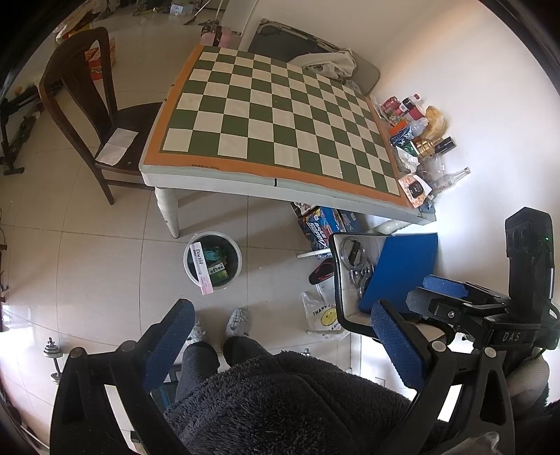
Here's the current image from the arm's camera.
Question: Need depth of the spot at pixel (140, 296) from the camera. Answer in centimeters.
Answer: 91.3 centimeters.

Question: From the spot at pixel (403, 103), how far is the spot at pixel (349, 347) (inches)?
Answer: 62.8 inches.

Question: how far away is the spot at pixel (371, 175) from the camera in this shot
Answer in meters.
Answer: 0.708 meters.

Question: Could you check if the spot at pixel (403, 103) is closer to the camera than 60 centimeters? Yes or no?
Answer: No.

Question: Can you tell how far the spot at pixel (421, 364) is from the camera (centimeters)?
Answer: 6.5 centimeters.

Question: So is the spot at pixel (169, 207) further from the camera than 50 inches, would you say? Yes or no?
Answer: No.

